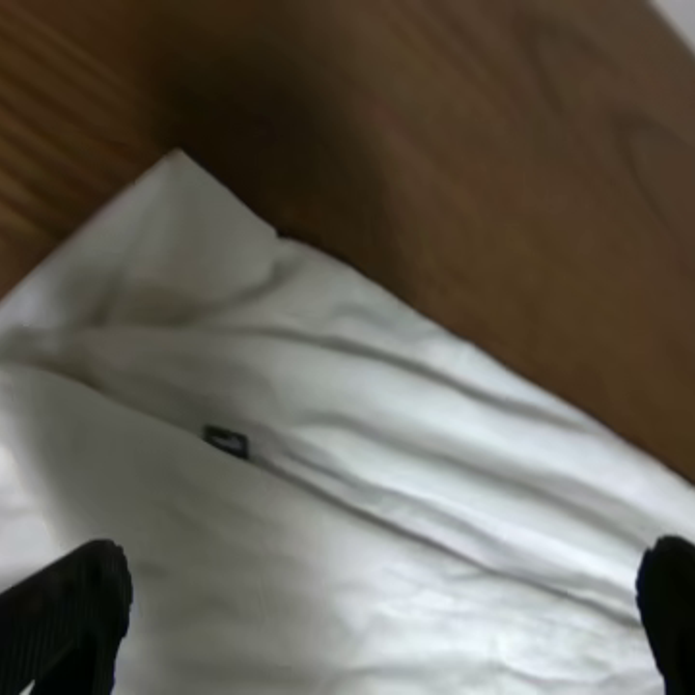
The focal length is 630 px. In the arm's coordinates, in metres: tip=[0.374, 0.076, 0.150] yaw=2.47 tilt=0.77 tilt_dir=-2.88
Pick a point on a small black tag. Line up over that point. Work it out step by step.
Small black tag: at (221, 437)
Spot straight below the gripper: (164, 489)
Error right in the image ≈ 0.018 m
Error up in the image ≈ 0.019 m
Image right, in the arm's axes = (cos(yaw), sin(yaw)) = (cos(2.47), sin(2.47)) = (-0.783, 0.622)
Image up, in the arm's axes = (-sin(yaw), cos(yaw)) = (-0.622, -0.783)
Move = error right × image right + error up × image up = 0.018 × (-0.783, 0.622) + 0.019 × (-0.622, -0.783) = (-0.026, -0.004) m
New position = tip + move = (0.374, 0.076) + (-0.026, -0.004) = (0.348, 0.072) m
Length of the move = √((-0.026)² + (-0.004)²) = 0.026 m
Already lined up (within 0.02 m)? 0.026 ≥ 0.02, so no
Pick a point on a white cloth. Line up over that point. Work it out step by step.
White cloth: at (396, 558)
Spot straight below the gripper: (164, 489)
Error right in the image ≈ 0.099 m
Error up in the image ≈ -0.033 m
Image right, in the arm's axes = (cos(yaw), sin(yaw)) = (cos(2.47), sin(2.47)) = (-0.783, 0.622)
Image up, in the arm's axes = (-sin(yaw), cos(yaw)) = (-0.622, -0.783)
Move = error right × image right + error up × image up = 0.099 × (-0.783, 0.622) + (-0.033) × (-0.622, -0.783) = (-0.057, 0.087) m
New position = tip + move = (0.374, 0.076) + (-0.057, 0.087) = (0.317, 0.163) m
Length of the move = √((-0.057)² + 0.087²) = 0.104 m
Already lined up (within 0.02 m)? 0.104 ≥ 0.02, so no
